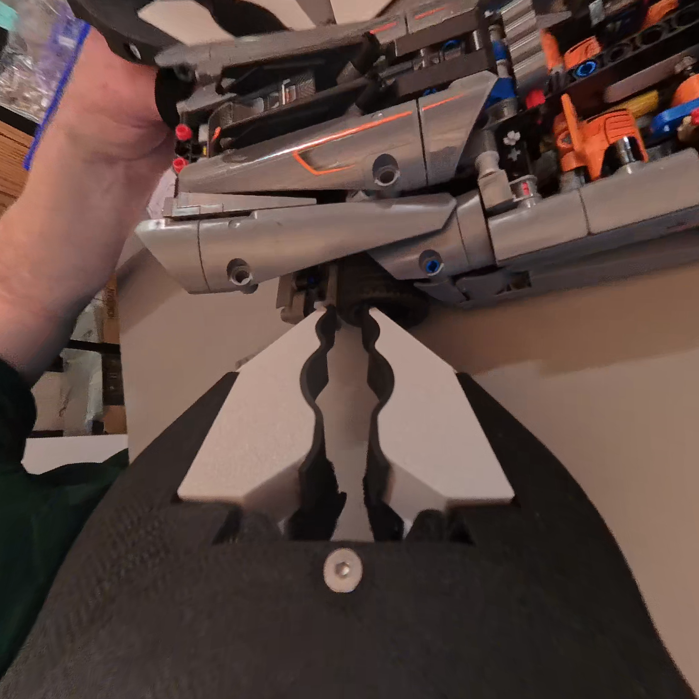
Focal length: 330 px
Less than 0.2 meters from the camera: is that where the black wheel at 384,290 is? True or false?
true
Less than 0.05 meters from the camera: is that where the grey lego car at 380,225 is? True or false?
false
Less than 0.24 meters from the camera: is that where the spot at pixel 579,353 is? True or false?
true
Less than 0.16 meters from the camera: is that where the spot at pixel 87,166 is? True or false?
false
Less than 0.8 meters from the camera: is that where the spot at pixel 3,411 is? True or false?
true
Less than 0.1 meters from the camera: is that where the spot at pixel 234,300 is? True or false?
false
